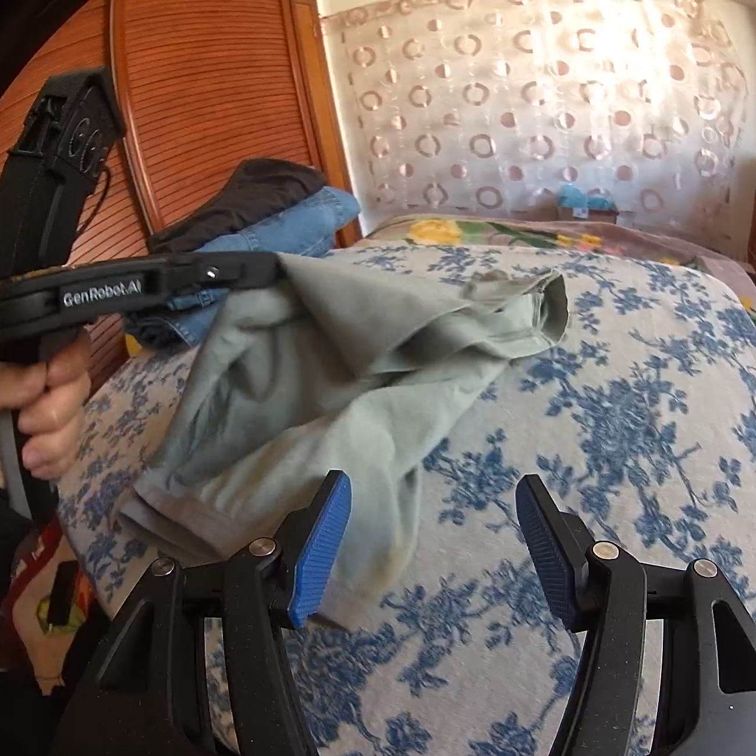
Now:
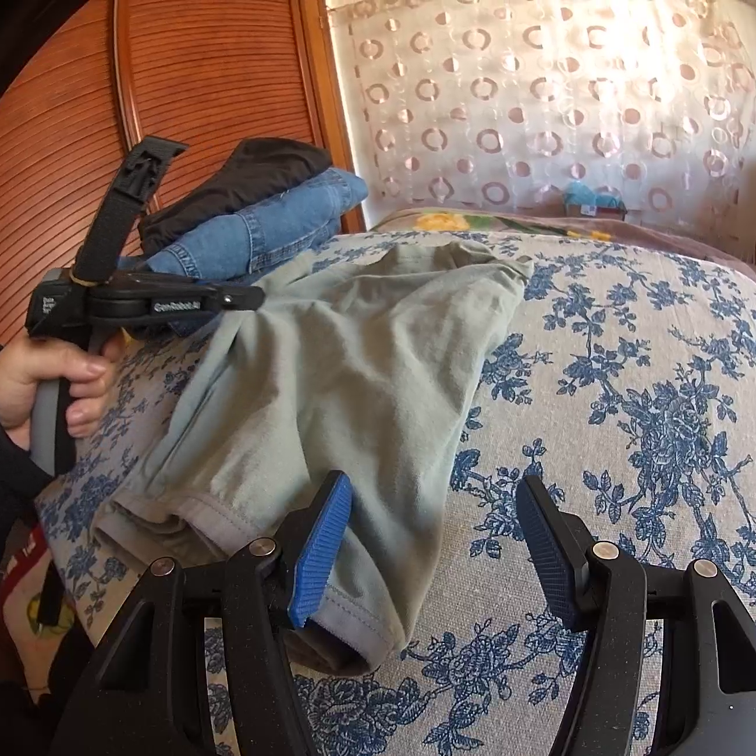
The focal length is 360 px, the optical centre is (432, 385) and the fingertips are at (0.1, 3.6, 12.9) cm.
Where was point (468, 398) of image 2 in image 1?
[446, 399]
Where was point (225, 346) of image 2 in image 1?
[229, 355]
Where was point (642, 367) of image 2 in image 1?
[600, 366]
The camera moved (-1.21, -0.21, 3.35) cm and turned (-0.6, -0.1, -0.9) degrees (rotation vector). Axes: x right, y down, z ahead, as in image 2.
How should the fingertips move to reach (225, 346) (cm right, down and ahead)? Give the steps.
Match in image 1: (229, 355)
Lens distortion: too large to triangulate
Estimated depth ≈ 21.4 cm
Right of the camera ≈ -14.1 cm
Down from the camera ≈ -2.6 cm
Offset = (right, down, depth) - fingertips = (-14.1, -2.6, 21.4) - (0.1, 3.6, 12.9) = (-14.2, -6.2, 8.5) cm
If I closed now, would that point be between the fingertips? no
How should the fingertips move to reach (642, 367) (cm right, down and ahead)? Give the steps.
Match in image 1: (600, 366)
Lens distortion: too large to triangulate
Estimated depth ≈ 18.4 cm
Right of the camera ≈ 12.2 cm
Down from the camera ≈ -1.0 cm
Offset = (right, down, depth) - fingertips = (12.2, -1.0, 18.4) - (0.1, 3.6, 12.9) = (12.1, -4.6, 5.5) cm
If I closed now, would that point be between the fingertips? no
